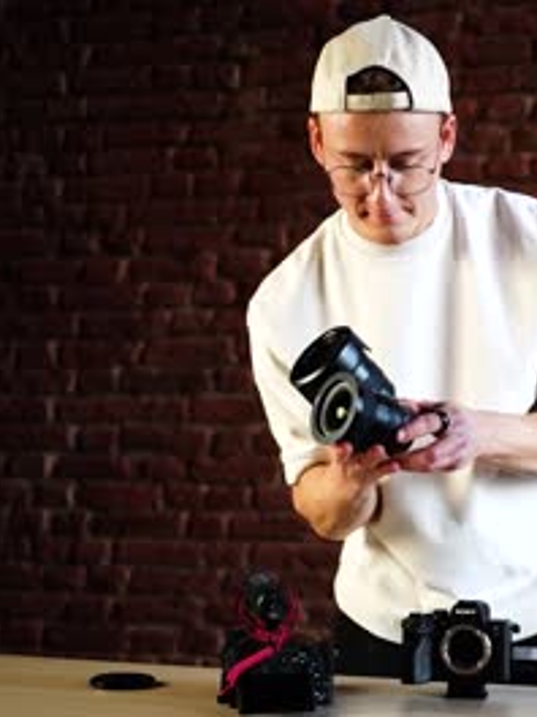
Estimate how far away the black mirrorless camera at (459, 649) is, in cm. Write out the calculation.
Endpoints: (402, 649), (513, 649)
Actual size ≈ 14.3 cm
Size in pixels = 513 - 402 = 111 px
Focal length ≈ 1470 px
Distance from the camera = focal length * actual size / size in pixels = 1470 * 14.3 / 111 = 189.4 cm
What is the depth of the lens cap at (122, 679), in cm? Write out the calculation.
Endpoints: (88, 681), (163, 681)
Actual size ≈ 10.4 cm
Size in pixels = 163 - 88 = 75 px
Distance from the camera = focal length * actual size / size in pixels = 1470 * 10.4 / 75 = 203.8 cm
